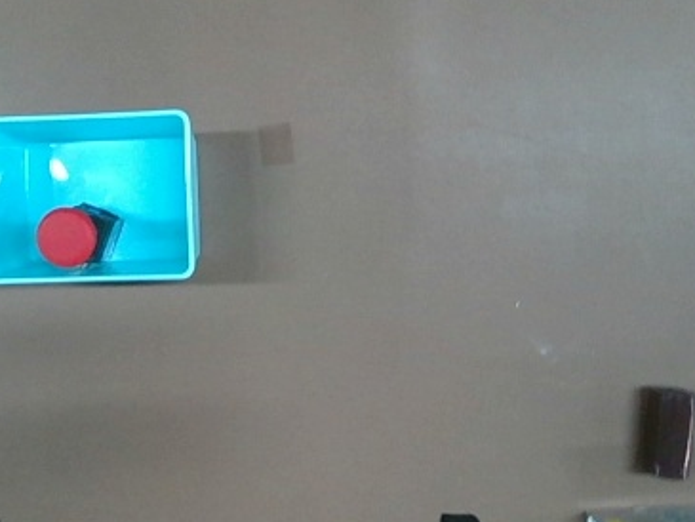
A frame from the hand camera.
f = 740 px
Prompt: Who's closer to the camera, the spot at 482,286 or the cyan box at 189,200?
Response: The cyan box at 189,200 is the nearer one.

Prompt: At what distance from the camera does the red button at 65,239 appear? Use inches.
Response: Roughly 17.7 inches from the viewpoint.

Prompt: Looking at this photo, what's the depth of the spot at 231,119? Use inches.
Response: 20.8 inches or so.

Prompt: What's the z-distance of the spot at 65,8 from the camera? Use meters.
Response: About 0.517 meters.

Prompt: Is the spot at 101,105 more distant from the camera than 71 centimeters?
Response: no

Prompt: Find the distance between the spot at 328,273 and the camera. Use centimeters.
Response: It's roughly 54.0 centimeters from the lens.

